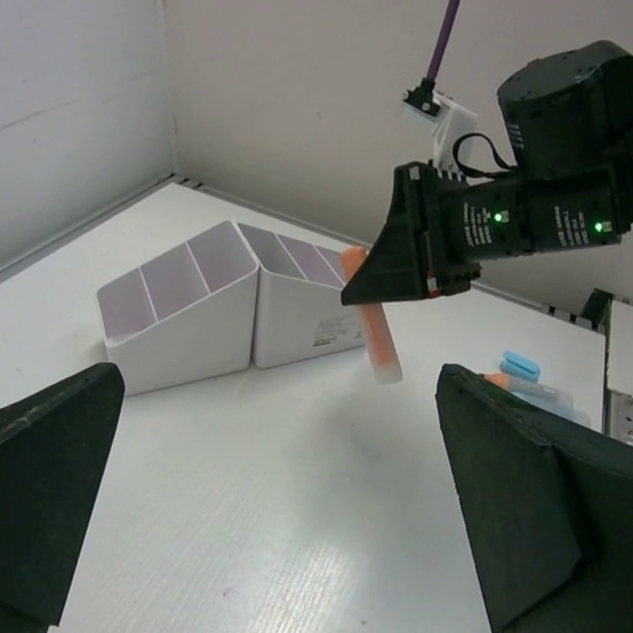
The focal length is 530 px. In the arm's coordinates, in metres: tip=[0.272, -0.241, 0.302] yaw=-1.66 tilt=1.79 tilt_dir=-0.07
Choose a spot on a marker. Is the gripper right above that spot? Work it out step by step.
Marker: pixel (379, 337)
Where the gripper would land: below the picture
Offset right in the picture ≈ 0.088 m
Offset up in the picture ≈ 0.220 m
Picture right, in the arm's axes = (cos(yaw), sin(yaw)) = (cos(-1.66), sin(-1.66)) = (-0.089, -0.996)
Picture up, in the arm's axes = (-sin(yaw), cos(yaw)) = (0.996, -0.089)
Move = offset right × picture right + offset up × picture up = 0.088 × (-0.089, -0.996) + 0.220 × (0.996, -0.089) = (0.211, -0.107) m
New position = tip + move = (0.272, -0.241) + (0.211, -0.107) = (0.483, -0.348) m
Length of the move = √(0.211² + (-0.107)²) = 0.237 m
Lined up (within 0.02 m)? 0.237 ≥ 0.02, so no
